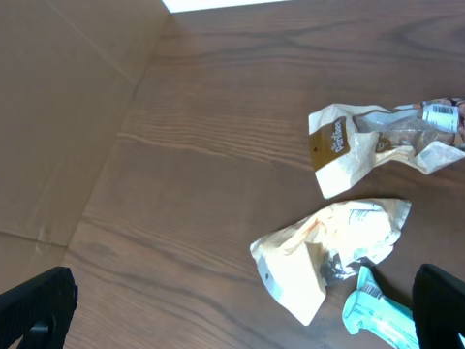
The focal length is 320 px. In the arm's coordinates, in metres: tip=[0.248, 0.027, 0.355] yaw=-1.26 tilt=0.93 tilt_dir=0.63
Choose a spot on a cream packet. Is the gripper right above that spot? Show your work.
Cream packet: pixel (425, 135)
Going straight down, the gripper lands at: (333, 305)
Error right in the image ≈ 0.138 m
Error up in the image ≈ 0.191 m
Image right, in the arm's axes = (cos(yaw), sin(yaw)) = (cos(-1.26), sin(-1.26)) = (0.306, -0.952)
Image up, in the arm's axes = (-sin(yaw), cos(yaw)) = (0.952, 0.306)
Move = error right × image right + error up × image up = 0.138 × (0.306, -0.952) + 0.191 × (0.952, 0.306) = (0.224, -0.073) m
Target = tip + move = (0.248, 0.027) + (0.224, -0.073) = (0.472, -0.046) m
Length of the move = √(0.224² + (-0.073)²) = 0.236 m
Lined up (within 0.02 m)? 0.236 ≥ 0.02, so no
